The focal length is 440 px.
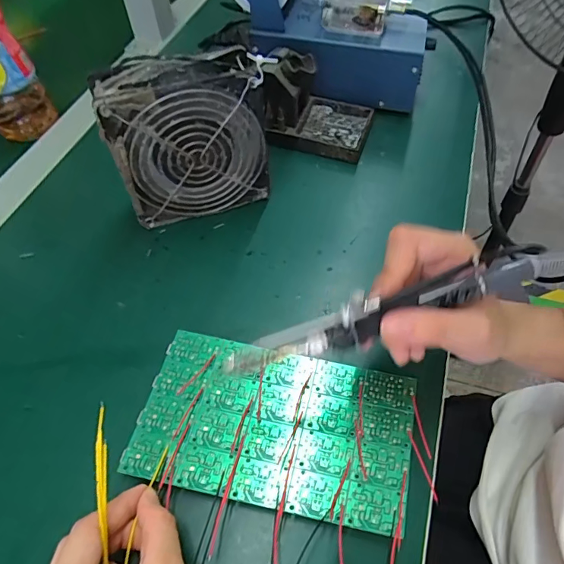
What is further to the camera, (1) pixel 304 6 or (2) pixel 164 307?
(1) pixel 304 6

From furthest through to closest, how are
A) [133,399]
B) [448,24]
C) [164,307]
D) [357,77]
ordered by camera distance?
[448,24] → [357,77] → [164,307] → [133,399]

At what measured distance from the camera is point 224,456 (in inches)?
10.69

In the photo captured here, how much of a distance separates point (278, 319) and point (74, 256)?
18.1cm

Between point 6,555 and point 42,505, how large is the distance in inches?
1.15

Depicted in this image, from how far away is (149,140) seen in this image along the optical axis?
13.42 inches

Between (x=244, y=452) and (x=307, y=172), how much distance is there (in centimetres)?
28.3

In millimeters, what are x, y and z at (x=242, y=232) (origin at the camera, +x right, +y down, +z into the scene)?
(-34, -43, 397)

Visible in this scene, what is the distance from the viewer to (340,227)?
404 mm

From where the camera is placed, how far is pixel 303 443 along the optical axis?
0.28 m

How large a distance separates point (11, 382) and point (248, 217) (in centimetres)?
22.4

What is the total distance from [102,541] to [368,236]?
0.30 meters

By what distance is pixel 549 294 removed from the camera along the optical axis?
128.6 centimetres

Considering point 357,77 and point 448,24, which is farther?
point 448,24

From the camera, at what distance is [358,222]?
413mm

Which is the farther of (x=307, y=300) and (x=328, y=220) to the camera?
(x=328, y=220)

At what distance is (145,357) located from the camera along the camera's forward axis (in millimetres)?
328

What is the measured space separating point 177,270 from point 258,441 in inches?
6.45

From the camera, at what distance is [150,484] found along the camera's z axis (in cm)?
26.2

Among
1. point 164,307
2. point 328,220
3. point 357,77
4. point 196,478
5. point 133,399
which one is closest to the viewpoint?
point 196,478

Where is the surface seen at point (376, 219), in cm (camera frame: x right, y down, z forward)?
(9.1, -5.9, 42.1)

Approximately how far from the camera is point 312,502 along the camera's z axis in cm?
25.3

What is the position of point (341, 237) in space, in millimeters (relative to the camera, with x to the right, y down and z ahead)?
(54, -39, 396)
